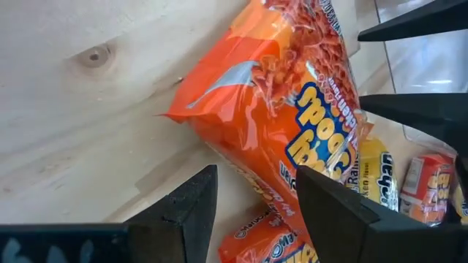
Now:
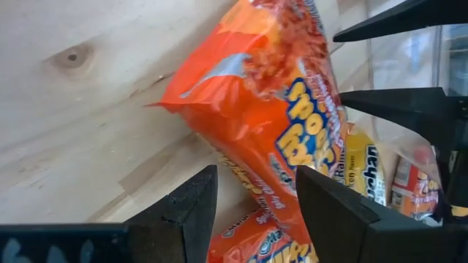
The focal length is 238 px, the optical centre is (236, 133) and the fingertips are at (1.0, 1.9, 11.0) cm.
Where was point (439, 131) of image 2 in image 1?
[463, 138]
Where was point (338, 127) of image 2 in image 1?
[355, 131]
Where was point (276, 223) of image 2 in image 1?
[288, 227]
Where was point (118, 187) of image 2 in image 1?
[134, 189]
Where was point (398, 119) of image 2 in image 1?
[423, 126]
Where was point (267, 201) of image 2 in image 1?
[277, 208]
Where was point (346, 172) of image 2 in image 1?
[360, 179]
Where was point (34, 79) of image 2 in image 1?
[55, 78]
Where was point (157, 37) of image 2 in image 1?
[178, 38]
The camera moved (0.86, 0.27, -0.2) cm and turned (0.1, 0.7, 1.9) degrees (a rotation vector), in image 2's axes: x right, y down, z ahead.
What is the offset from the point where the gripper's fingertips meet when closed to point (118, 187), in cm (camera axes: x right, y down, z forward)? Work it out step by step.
In image 1: (134, 189)
Lens distortion: small
Corrected for the turn = (134, 189) rotated by (-0.1, -0.7, -1.9) degrees = (132, 193)
Shift in x = 132 − 118 = 14 px
Pixels from centre = 132 − 236 = -104 px
Depth = (focal length × move right − pixels from centre × move ahead) ÷ shift = (238 × 0.86 − (-104) × (-0.2)) ÷ 14 = (204.68 − 20.8) ÷ 14 = 183.88 ÷ 14 = 13.1 cm
Right of the camera = (x − centre x) × depth ÷ focal length = (118 − 236) × 13.1 ÷ 238 = -6.5 cm
Down from the camera = (y − centre y) × depth ÷ focal length = (187 − 133) × 13.1 ÷ 238 = 3.0 cm
Offset = (right, down, depth) − fingertips = (-6.5, 3.0, 13.1) − (1.0, 1.9, 11.0) = (-7.5, 1.1, 2.1) cm
Between the fingers? no
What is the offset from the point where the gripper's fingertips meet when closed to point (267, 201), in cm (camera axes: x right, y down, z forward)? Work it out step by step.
In image 1: (277, 208)
Lens distortion: small, but the point shifts too little to triangulate reliably
Depth by eye ≈ 13.9 cm
Right of the camera = (x − centre x) × depth ÷ focal length = (267 − 236) × 13.9 ÷ 238 = 1.8 cm
Down from the camera = (y − centre y) × depth ÷ focal length = (201 − 133) × 13.9 ÷ 238 = 4.0 cm
Offset = (right, down, depth) − fingertips = (1.8, 4.0, 13.9) − (1.0, 1.9, 11.0) = (0.8, 2.1, 2.9) cm
Between the fingers? no
